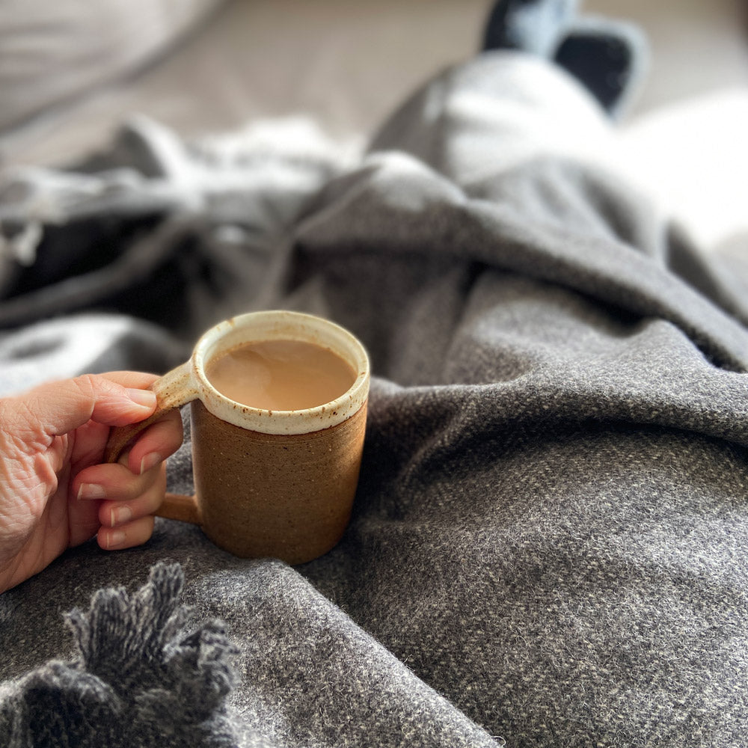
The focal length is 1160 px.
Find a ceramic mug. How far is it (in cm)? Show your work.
Location: (266, 447)
Edge pixels: (253, 313), (275, 557)
Size in the image = √((275 - 253)² + (557 - 313)²) = 245 px
Physical size ≈ 11.8 cm
Distance = focal length · physical size / size in the image = 1160 · 11.8 / 245 = 55.9 cm
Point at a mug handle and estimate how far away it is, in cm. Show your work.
Location: (165, 402)
Edge pixels: (161, 378), (167, 518)
Size in the image = √((167 - 161)² + (518 - 378)²) = 140 px
Physical size ≈ 6.7 cm
Distance = focal length · physical size / size in the image = 1160 · 6.7 / 140 = 55.5 cm
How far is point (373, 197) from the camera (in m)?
0.755
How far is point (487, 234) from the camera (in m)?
0.703
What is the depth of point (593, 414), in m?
0.574
